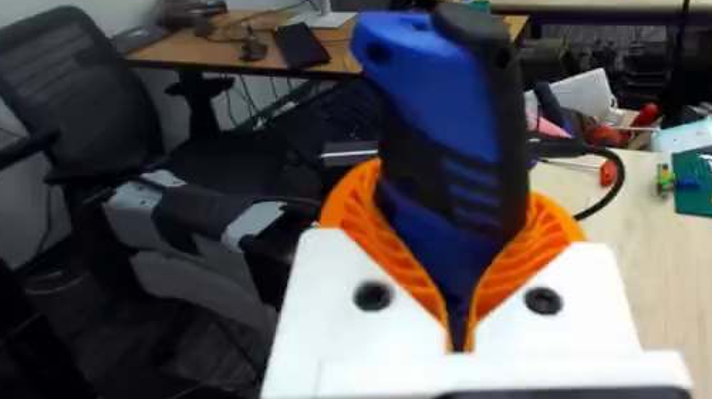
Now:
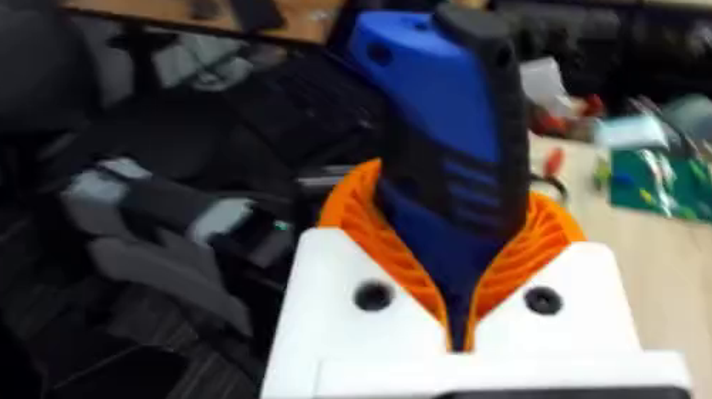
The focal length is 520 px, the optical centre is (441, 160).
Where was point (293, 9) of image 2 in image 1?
[335, 45]
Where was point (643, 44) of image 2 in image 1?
[696, 57]
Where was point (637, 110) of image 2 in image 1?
[698, 115]
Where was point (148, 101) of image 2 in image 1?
[205, 140]
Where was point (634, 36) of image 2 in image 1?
[685, 49]
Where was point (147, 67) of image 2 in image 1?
[204, 111]
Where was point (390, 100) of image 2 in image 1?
on the gripper
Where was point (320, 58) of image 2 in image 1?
[363, 85]
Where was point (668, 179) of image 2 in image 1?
out of view
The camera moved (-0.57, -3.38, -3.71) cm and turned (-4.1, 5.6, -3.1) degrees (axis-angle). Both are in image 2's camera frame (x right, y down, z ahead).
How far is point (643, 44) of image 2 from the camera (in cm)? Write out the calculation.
Match in image 1: (696, 57)
Lens distortion: small
Corrected for the turn = (696, 57) rotated by (4.1, -5.6, 3.1) degrees = (645, 35)
Parallax in y = 35 - 44 = -9 px, too small to triangulate
Depth: about 252.9 cm
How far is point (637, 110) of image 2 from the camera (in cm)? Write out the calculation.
Match in image 1: (698, 115)
Lens distortion: small
Corrected for the turn = (698, 115) rotated by (4.1, -5.6, 3.1) degrees = (642, 92)
Parallax in y = 92 - 110 = -18 px
Pixels from centre = 92 - 160 = -68 px
Depth = (focal length * move down - pixels from centre * move ahead) / parallax = (520 * (-3.38) - (-68) * (-3.71)) / (-18) = (-1757.6 - 252.28) / (-18) = -2009.88 / (-18) = 111.7 cm
